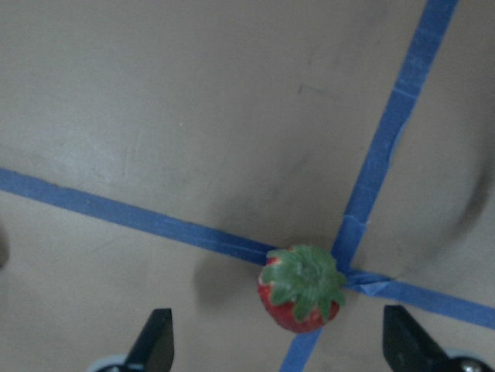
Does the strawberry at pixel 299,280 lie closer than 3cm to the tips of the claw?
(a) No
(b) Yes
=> (a)
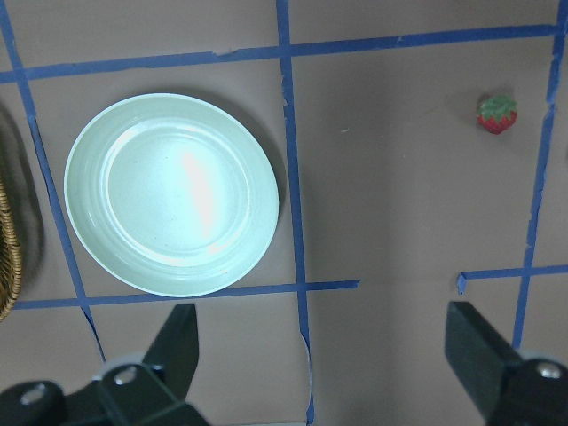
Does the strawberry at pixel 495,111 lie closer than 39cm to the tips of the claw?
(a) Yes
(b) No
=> (a)
